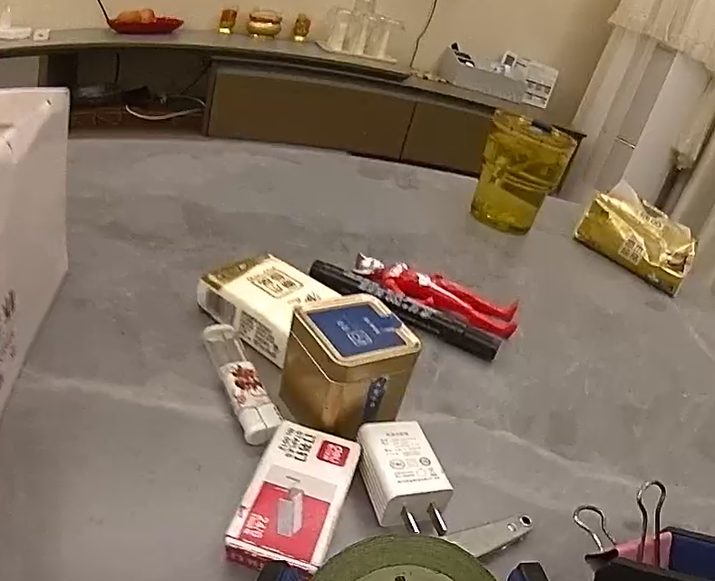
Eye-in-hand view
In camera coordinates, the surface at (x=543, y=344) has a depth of 38.2 centimetres.
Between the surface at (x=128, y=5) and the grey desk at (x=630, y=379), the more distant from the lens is the surface at (x=128, y=5).
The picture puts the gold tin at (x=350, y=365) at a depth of 22.9 centimetres.
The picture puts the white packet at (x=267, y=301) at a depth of 30.2 centimetres.
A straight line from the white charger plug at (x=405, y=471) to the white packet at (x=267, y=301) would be 12.6 centimetres long.
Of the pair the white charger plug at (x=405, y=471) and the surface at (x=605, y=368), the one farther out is the surface at (x=605, y=368).
